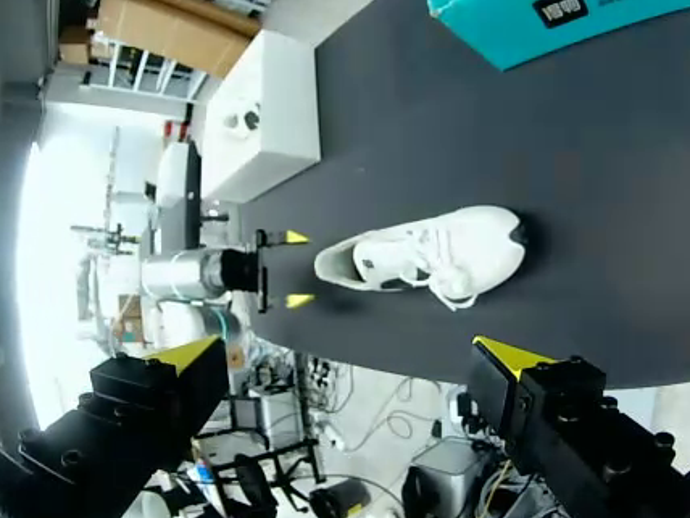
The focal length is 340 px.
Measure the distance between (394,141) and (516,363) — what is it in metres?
0.493

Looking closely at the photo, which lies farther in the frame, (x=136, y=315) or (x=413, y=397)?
(x=136, y=315)

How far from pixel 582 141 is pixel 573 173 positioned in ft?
0.131

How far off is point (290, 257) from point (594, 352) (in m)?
0.632

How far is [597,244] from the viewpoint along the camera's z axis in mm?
299

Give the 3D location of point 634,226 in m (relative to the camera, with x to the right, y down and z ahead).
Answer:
(0.305, -0.024, 0.264)

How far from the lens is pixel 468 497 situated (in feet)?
2.943

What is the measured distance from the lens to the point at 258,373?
2.362 metres

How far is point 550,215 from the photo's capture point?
342mm

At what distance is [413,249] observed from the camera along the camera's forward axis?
389mm

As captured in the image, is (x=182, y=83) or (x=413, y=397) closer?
(x=413, y=397)

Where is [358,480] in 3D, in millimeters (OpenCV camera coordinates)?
(75, 1343, 1751)

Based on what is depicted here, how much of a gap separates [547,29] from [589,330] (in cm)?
34.2

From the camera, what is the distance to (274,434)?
75.60 inches

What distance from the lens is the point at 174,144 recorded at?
5.485ft

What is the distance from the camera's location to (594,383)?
0.067m

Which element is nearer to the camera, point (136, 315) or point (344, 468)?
point (344, 468)

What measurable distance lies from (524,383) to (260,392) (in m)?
2.142

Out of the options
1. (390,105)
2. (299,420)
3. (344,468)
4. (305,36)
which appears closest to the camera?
(390,105)

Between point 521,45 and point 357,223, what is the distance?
0.395 metres

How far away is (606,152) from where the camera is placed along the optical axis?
0.919 feet

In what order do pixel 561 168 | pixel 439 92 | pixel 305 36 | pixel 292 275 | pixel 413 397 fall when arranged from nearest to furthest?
pixel 561 168
pixel 439 92
pixel 292 275
pixel 413 397
pixel 305 36

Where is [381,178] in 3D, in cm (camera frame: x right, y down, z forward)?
(6.0, -13.3, 55.1)
